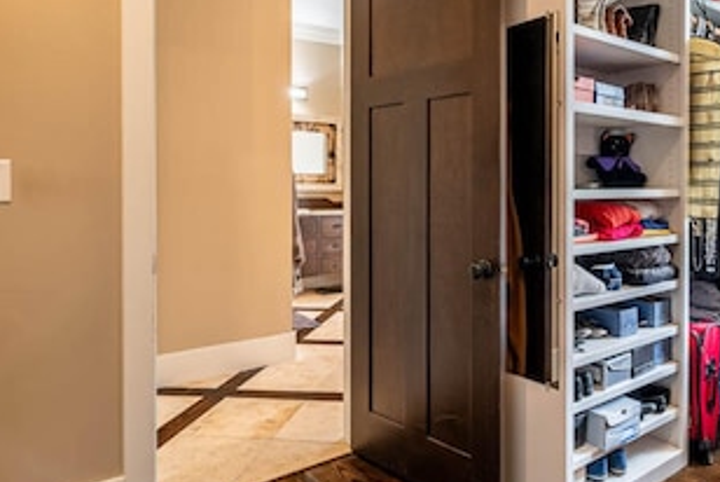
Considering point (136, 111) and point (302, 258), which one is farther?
point (302, 258)

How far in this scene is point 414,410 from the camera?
2.13 metres

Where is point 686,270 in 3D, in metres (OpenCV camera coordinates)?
(1.30, 0.11, 2.08)

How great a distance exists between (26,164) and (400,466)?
5.27 ft

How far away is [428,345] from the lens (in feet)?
6.69

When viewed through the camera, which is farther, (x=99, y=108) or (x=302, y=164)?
(x=302, y=164)

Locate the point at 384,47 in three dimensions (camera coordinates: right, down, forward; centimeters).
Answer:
(11, -75, 212)

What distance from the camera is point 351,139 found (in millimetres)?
2335

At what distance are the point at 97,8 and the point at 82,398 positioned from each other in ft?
3.97

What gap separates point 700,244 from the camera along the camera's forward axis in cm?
216

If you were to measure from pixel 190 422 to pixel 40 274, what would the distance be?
1.27 metres

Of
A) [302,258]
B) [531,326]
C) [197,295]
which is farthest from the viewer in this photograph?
[302,258]

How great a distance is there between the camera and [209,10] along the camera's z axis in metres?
3.25

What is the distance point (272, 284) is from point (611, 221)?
88.6 inches

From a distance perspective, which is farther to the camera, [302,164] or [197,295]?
[302,164]

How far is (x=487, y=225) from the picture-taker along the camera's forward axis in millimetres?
1756

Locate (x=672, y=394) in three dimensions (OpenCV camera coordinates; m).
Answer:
(1.27, 0.61, 2.17)

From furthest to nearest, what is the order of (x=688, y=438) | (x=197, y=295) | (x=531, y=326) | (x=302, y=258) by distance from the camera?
(x=302, y=258)
(x=197, y=295)
(x=688, y=438)
(x=531, y=326)

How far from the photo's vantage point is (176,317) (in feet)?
11.0

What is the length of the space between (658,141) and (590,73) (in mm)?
403

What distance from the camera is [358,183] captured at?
92.1 inches

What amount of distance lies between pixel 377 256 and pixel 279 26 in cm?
190

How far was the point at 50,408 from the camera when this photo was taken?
1.92 m
